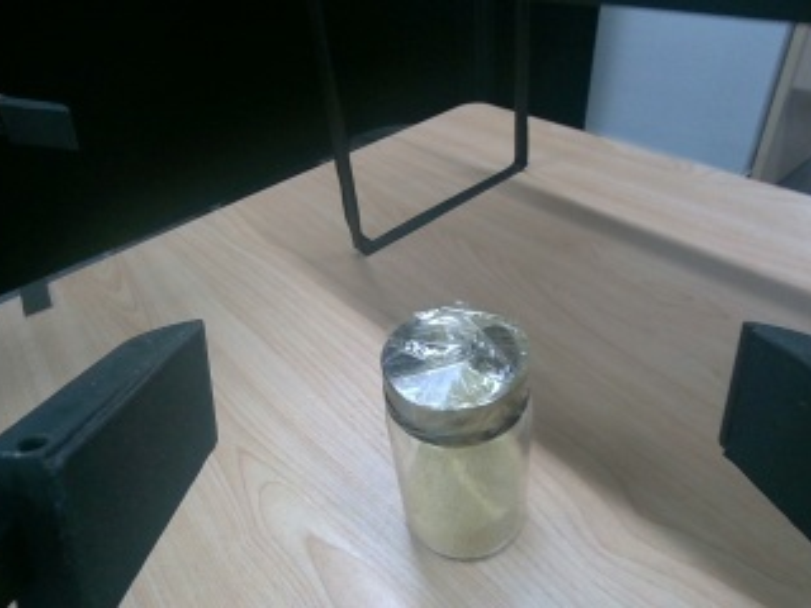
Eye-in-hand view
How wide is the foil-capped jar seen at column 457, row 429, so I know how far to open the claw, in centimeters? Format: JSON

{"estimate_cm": 6.4}

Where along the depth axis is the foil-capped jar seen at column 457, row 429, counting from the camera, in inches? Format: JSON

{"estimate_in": 9.4}

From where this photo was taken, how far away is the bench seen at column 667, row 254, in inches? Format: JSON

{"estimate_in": 19.3}

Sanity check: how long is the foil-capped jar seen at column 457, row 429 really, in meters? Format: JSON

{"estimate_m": 0.136}

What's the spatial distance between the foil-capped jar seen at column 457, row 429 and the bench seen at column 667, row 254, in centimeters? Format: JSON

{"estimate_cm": 34.0}

